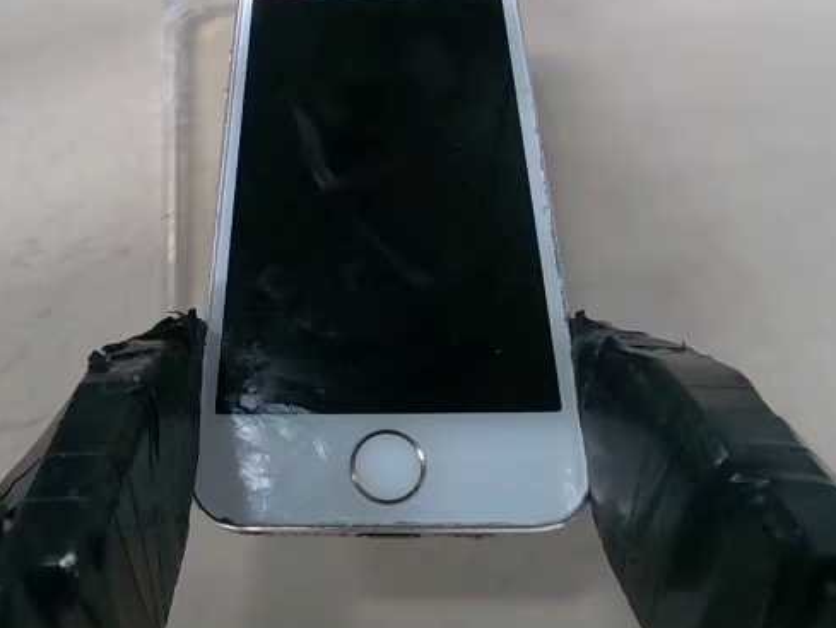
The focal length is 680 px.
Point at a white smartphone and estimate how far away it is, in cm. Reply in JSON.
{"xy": [390, 392], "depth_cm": 9.9}
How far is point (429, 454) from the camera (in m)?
0.095
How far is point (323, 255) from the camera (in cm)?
11.0
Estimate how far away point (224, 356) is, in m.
0.104
